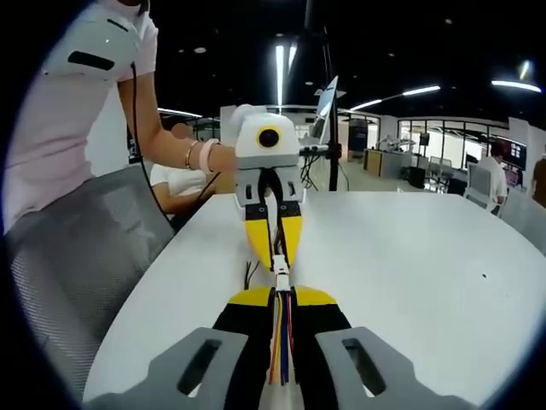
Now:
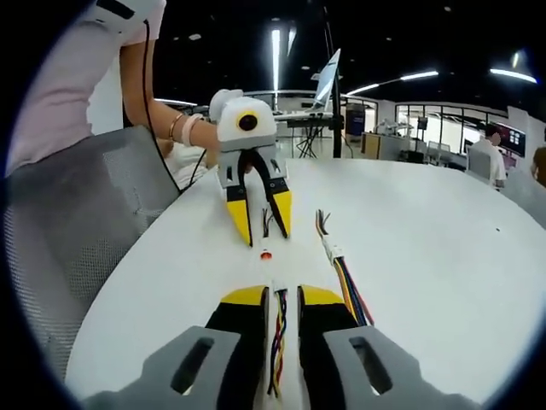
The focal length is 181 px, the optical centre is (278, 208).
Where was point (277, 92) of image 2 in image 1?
[281, 107]
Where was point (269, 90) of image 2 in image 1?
[272, 104]
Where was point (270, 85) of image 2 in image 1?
[274, 100]
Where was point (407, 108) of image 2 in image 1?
[409, 123]
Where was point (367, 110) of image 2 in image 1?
[369, 126]
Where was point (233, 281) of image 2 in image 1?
hidden
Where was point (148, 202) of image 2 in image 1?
[148, 239]
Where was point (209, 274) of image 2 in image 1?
[199, 319]
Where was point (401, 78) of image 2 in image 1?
[403, 93]
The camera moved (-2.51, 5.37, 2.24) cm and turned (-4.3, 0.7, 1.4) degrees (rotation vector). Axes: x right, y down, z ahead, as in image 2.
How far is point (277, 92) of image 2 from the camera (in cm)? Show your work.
Same point in image 1: (281, 107)
Lens distortion: too large to triangulate
Estimated depth ~ 486.4 cm
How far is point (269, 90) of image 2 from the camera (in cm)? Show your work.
Same point in image 1: (272, 104)
Lens distortion: too large to triangulate
Estimated depth ~ 503.4 cm
